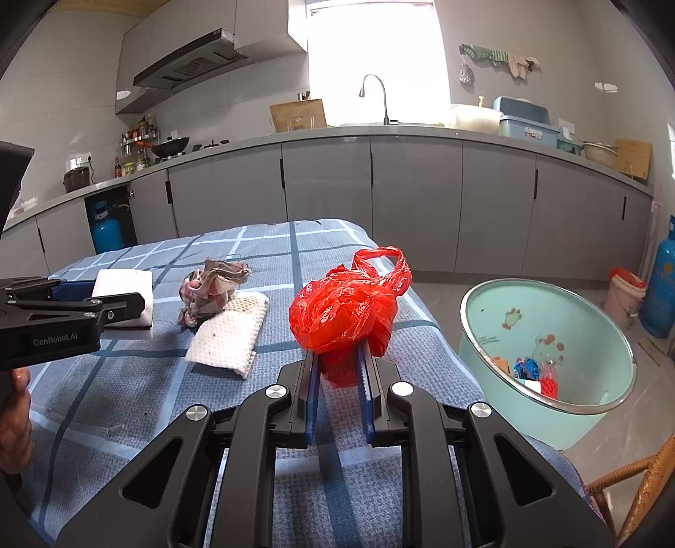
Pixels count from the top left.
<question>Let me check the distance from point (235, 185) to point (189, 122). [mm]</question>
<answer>Around 1135 millimetres, point to point.</answer>
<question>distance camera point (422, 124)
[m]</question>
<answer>It's 1.393 metres away.</answer>
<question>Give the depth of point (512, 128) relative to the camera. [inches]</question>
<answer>Roughly 39.6 inches from the viewpoint.</answer>
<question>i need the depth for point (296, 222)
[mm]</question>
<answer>Close to 551 millimetres.</answer>
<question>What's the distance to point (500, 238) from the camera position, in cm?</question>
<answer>Estimated at 108.7 centimetres.</answer>
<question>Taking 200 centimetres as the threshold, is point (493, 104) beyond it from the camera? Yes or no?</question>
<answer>no</answer>
